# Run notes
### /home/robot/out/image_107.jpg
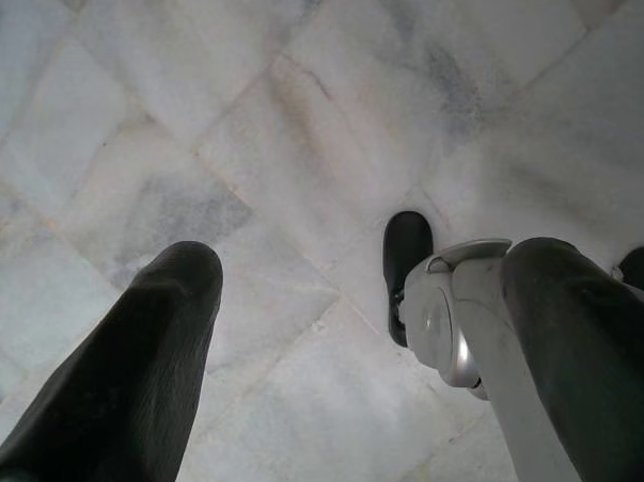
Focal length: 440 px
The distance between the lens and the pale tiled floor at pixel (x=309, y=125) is 23 inches.
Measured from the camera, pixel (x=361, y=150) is 23 inches away.
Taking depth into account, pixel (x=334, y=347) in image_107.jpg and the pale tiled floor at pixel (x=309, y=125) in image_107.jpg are 12 inches apart.
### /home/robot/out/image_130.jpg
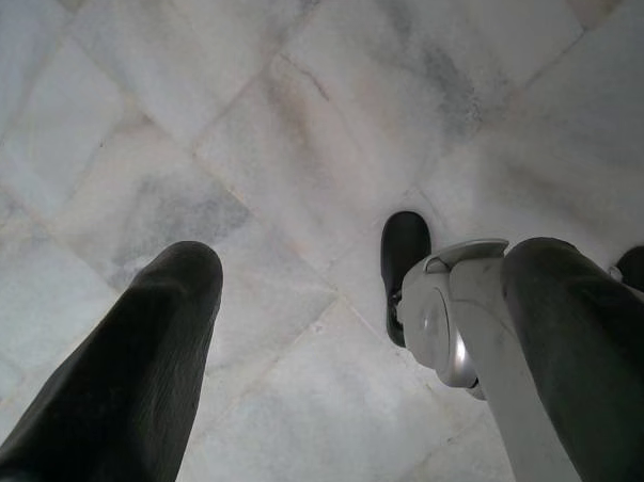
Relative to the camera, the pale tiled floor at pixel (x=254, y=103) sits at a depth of 23 inches.
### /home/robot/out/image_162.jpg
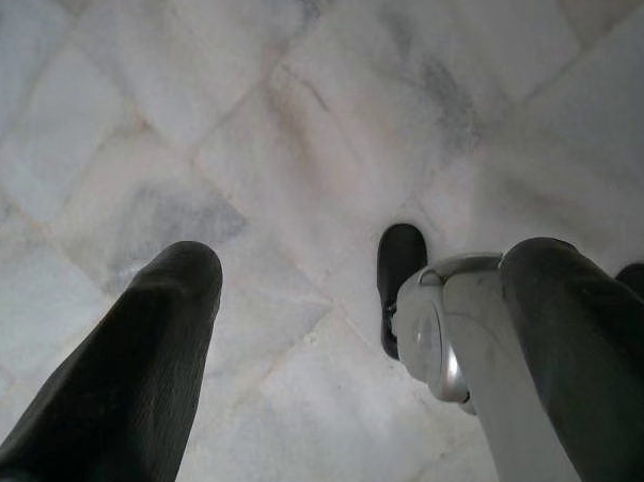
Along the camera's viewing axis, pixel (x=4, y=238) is 26 inches out.
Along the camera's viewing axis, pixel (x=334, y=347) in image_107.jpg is 24 inches out.
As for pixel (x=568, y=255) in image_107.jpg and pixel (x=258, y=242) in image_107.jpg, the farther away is pixel (x=258, y=242) in image_107.jpg.
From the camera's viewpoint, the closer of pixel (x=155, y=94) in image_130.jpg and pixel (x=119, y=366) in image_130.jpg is pixel (x=119, y=366) in image_130.jpg.
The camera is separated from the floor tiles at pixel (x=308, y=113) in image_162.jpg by 23 inches.
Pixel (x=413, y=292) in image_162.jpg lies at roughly 13 inches from the camera.
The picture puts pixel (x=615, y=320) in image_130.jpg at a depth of 3 inches.
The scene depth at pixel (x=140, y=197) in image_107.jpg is 24 inches.
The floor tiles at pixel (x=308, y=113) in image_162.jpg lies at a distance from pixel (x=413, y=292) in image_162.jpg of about 13 inches.
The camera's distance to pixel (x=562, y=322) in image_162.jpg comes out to 3 inches.
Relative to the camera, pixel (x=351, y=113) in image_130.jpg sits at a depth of 23 inches.
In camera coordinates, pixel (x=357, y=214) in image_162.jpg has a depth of 23 inches.
